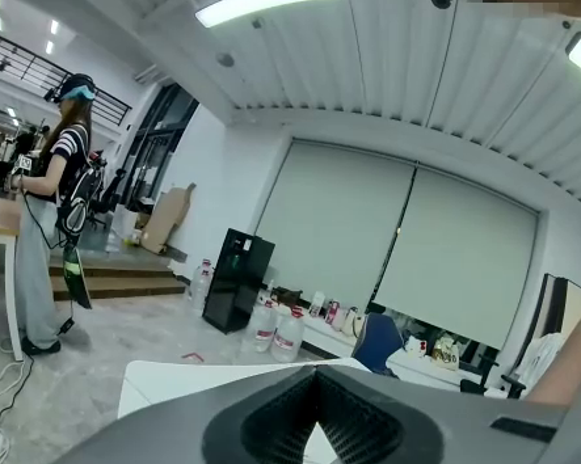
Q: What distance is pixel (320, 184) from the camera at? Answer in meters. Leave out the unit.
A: 2.73
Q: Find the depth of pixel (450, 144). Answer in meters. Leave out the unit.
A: 1.91
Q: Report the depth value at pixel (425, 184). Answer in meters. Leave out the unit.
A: 2.21
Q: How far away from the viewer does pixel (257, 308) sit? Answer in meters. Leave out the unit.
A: 1.85
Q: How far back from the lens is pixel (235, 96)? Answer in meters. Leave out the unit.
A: 2.94
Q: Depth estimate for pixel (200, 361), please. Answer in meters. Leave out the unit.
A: 1.35
